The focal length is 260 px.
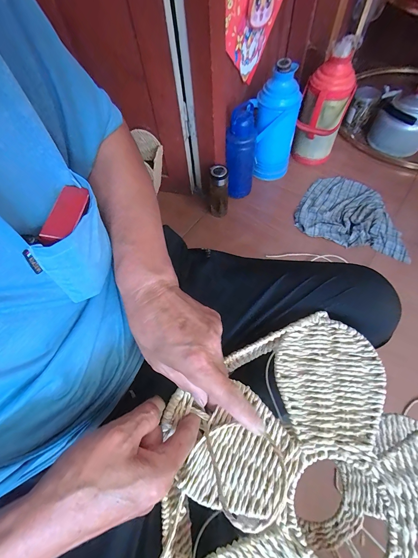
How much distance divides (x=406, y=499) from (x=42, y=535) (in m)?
0.296

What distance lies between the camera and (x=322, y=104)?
93.4 cm

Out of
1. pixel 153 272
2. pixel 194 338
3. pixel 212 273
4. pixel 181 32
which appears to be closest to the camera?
pixel 194 338

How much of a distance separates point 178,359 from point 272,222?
2.864 ft

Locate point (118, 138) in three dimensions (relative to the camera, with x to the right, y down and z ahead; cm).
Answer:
(-10.7, -16.7, 31.3)

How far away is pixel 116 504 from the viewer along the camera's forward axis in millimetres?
198

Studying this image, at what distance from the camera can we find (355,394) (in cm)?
28.0

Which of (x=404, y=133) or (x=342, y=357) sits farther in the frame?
(x=404, y=133)

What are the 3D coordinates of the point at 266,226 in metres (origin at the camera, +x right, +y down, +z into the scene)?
(0.220, -0.200, 1.006)

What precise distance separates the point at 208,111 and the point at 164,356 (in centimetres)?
76.2

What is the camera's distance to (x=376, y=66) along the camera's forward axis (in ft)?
4.572

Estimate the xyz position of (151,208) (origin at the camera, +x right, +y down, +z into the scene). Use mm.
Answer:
(-68, -84, 314)

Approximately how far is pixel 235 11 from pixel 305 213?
61.4 centimetres

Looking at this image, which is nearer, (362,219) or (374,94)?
(362,219)

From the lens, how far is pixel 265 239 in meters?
0.978

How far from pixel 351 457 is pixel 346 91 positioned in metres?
1.048

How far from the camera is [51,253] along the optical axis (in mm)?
201

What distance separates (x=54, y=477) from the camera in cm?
19.2

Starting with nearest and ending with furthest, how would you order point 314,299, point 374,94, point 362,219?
point 314,299
point 362,219
point 374,94

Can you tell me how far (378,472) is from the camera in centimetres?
24.8

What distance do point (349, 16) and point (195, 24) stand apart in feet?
2.108

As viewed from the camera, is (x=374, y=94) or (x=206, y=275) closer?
(x=206, y=275)

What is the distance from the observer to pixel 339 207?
1003 mm
